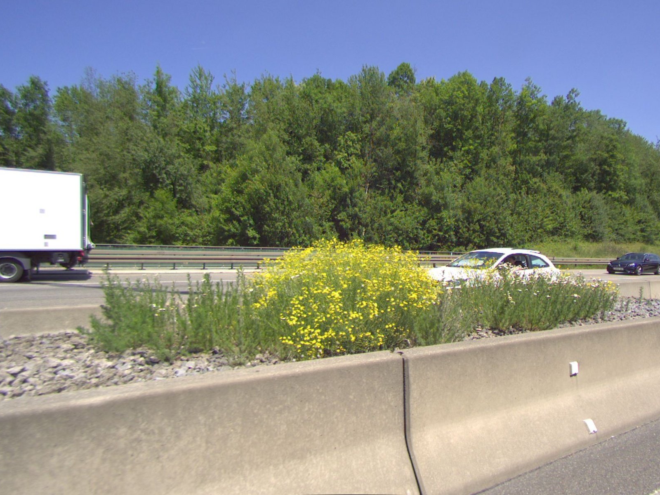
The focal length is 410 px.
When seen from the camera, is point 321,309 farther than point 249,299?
No

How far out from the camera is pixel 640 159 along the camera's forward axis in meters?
64.7

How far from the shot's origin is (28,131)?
50.7m

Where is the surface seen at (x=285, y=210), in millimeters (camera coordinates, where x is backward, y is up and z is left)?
(-28294, 2451, 3029)

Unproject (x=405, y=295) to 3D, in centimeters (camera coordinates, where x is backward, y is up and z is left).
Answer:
(-318, -36, -60)

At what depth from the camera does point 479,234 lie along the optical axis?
37.5 metres

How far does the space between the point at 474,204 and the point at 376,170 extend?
12046 millimetres

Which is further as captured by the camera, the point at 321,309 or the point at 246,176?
the point at 246,176

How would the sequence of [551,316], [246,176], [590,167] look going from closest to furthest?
[551,316]
[246,176]
[590,167]

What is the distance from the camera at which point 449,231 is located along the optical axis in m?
37.6

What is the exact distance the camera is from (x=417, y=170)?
4297 centimetres

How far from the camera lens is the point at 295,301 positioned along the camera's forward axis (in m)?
3.42

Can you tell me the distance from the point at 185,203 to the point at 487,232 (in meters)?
28.8

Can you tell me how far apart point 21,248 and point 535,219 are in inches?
1693

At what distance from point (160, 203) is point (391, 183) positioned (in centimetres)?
2378

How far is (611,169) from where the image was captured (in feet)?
179

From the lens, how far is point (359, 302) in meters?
3.40

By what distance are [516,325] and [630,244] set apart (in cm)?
5776

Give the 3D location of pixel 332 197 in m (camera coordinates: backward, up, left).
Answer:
(-39.60, 4.63, -0.25)

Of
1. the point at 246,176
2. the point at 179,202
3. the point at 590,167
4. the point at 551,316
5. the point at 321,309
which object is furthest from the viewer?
the point at 590,167

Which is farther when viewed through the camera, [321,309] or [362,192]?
[362,192]

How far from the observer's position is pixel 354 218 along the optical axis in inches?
1533

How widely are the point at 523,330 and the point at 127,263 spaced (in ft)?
48.3
